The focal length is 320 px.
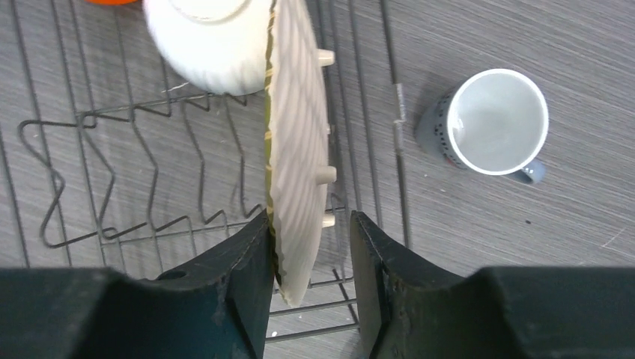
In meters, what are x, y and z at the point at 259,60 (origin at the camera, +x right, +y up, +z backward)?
(-0.041, 0.083, -0.221)

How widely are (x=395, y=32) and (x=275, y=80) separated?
21.7 centimetres

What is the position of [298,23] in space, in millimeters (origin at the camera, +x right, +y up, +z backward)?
(-8, 62, -128)

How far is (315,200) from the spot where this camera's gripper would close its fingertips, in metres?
0.009

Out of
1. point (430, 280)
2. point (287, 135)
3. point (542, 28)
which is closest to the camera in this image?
point (430, 280)

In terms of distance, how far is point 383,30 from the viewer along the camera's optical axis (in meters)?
0.287

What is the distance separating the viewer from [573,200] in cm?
30.8

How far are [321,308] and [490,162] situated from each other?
0.192 m

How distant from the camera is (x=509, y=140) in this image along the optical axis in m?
0.231

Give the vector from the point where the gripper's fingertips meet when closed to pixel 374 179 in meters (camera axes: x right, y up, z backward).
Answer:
(0.053, 0.018, -0.146)

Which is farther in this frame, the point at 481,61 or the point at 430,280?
the point at 481,61

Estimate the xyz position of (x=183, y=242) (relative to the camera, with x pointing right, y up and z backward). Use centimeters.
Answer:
(-12.3, -5.6, -29.1)

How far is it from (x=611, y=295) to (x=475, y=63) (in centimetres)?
30.8

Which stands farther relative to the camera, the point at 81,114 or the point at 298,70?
the point at 81,114

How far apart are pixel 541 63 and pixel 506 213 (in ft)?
0.468

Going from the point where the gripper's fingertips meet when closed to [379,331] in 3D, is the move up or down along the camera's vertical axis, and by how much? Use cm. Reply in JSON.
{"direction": "down", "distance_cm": 1.8}

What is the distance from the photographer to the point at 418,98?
293 mm

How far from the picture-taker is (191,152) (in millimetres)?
286

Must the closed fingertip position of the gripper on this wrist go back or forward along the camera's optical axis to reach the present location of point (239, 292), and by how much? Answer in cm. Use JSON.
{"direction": "back", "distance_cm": 7.5}

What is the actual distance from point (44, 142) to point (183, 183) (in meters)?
0.124

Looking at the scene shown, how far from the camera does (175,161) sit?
0.936 ft

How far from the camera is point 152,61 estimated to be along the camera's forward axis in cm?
27.8

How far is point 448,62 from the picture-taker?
292 millimetres

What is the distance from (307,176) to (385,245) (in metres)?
0.053

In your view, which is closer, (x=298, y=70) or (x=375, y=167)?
(x=298, y=70)

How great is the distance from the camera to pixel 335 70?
0.287 meters

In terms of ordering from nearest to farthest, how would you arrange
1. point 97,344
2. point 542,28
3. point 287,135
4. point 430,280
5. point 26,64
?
point 97,344 < point 430,280 < point 287,135 < point 26,64 < point 542,28
